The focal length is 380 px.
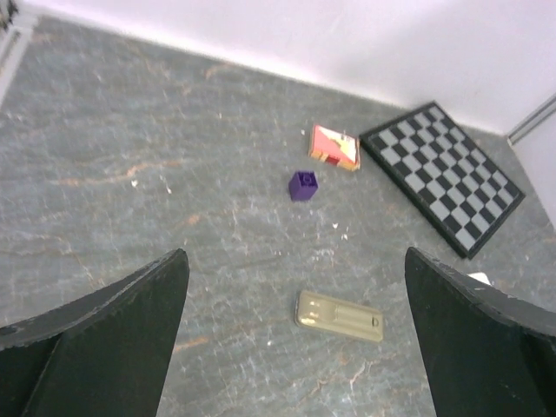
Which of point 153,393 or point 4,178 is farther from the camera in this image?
point 4,178

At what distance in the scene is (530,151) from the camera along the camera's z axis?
3.176ft

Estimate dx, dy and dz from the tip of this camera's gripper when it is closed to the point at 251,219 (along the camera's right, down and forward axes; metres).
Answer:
(-0.046, -0.003, 0.425)

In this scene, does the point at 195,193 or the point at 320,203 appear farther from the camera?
the point at 320,203

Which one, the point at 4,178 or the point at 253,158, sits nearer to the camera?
the point at 4,178

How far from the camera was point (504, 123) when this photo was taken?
0.98 m

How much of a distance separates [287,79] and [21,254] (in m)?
0.57

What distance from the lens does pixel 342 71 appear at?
2.696 ft

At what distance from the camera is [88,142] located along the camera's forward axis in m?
0.55

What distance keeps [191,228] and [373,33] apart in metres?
0.54

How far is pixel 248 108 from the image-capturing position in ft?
2.30

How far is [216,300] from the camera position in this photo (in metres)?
0.49

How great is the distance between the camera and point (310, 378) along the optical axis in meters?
0.48

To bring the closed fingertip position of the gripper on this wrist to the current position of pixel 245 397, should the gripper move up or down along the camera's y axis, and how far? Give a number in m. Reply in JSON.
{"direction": "down", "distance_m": 0.202}

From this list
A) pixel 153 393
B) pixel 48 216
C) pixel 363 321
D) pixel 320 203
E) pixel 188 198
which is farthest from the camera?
pixel 320 203

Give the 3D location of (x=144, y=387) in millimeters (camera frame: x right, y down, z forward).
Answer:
(-38, 51, 108)

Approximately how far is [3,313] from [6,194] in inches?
5.91

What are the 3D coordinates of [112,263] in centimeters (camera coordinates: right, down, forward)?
(-20.3, 6.8, 47.3)

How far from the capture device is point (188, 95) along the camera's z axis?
2.183 feet

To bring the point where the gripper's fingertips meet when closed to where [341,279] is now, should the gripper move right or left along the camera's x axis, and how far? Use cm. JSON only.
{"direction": "right", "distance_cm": 9.1}

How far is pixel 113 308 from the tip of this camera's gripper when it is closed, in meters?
0.07

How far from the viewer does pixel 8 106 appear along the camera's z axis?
0.54 m

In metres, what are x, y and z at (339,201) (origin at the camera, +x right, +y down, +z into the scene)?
(0.108, -0.013, 0.655)

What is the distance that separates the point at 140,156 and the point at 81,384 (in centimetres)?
52.8

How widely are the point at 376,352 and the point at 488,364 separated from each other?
48.5 cm

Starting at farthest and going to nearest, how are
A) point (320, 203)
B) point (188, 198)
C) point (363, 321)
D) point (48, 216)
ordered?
1. point (320, 203)
2. point (188, 198)
3. point (363, 321)
4. point (48, 216)

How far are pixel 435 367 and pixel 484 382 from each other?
0.106ft
